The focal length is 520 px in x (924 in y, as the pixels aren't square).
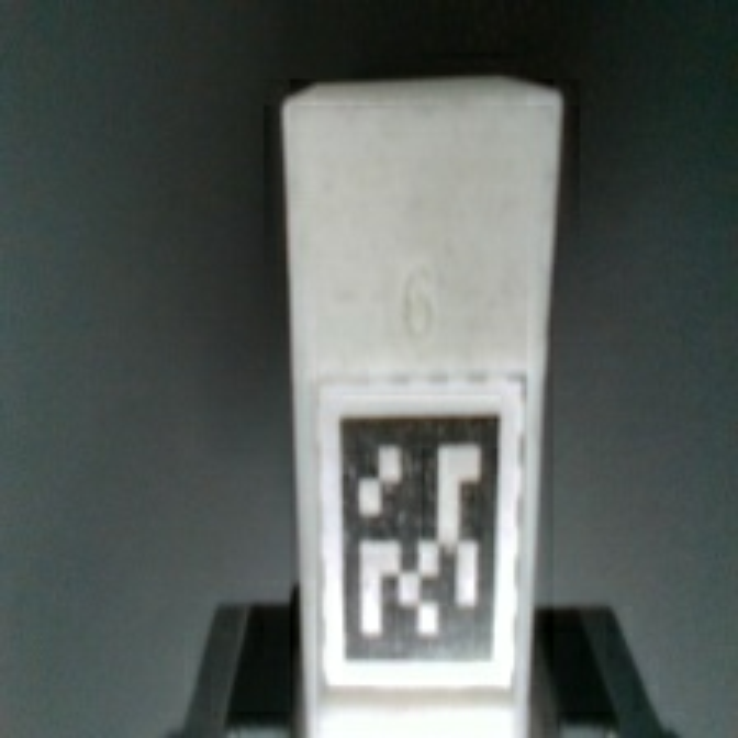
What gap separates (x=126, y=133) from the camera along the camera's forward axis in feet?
0.296

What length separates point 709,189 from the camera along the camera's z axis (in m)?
0.093

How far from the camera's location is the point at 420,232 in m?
0.059

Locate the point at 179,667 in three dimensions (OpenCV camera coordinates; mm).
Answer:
(-40, 35, 108)

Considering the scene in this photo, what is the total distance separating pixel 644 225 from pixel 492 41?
3.3 cm

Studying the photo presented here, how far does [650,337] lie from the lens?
0.319 feet

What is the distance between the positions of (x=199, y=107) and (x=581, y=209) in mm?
68

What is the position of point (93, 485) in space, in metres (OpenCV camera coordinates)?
(-0.054, 0.013, 0.101)

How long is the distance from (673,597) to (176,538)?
101mm

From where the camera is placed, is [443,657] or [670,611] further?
[670,611]

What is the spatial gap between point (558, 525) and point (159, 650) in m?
0.082

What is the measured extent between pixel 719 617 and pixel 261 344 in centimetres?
9.8

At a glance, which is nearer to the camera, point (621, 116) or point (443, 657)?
point (443, 657)

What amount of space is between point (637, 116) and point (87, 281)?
0.099 metres

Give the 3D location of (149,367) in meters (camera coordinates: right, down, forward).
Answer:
(-0.042, 0.000, 0.097)

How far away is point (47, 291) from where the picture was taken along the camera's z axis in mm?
95

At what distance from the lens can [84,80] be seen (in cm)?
8.9

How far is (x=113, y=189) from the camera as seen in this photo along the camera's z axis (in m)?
0.092

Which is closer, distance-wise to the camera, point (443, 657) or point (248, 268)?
point (443, 657)

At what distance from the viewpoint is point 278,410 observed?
0.099m

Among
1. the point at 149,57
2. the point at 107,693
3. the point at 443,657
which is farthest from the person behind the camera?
the point at 107,693

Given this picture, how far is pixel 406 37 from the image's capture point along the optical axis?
0.088m

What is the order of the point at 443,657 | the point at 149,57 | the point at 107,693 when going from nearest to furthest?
1. the point at 443,657
2. the point at 149,57
3. the point at 107,693
